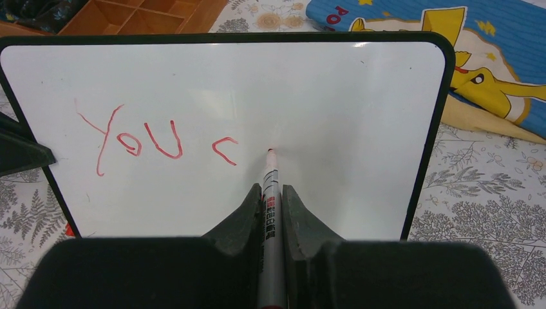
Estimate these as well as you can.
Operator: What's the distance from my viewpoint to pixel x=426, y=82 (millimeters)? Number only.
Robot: 171
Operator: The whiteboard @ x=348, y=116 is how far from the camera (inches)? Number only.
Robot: 7.3
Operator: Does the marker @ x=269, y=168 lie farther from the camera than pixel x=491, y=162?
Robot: No.
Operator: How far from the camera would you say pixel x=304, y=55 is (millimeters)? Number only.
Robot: 171
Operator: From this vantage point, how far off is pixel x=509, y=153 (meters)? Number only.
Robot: 0.327
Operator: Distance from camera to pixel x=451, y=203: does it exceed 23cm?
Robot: Yes.
